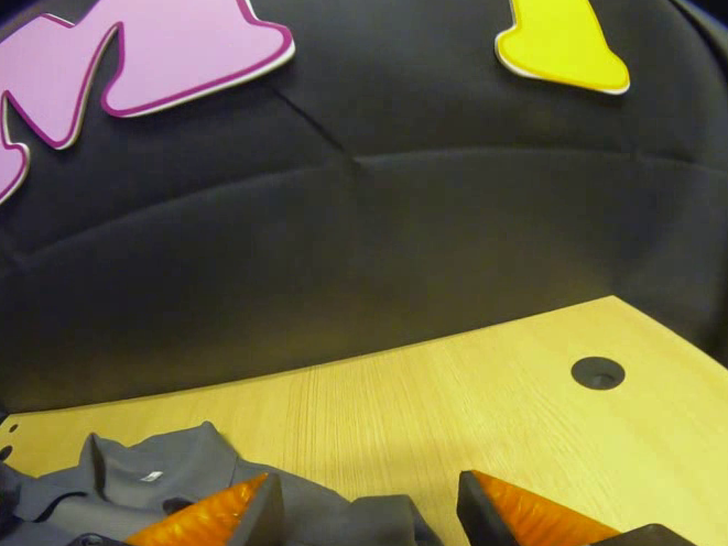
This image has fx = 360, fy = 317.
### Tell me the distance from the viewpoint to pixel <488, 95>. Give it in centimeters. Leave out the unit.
24.4

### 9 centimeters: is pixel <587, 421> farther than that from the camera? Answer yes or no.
Yes.

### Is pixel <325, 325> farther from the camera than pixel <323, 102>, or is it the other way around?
pixel <325, 325>

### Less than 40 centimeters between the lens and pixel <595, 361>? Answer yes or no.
Yes.

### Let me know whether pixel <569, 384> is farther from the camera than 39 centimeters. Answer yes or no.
No.

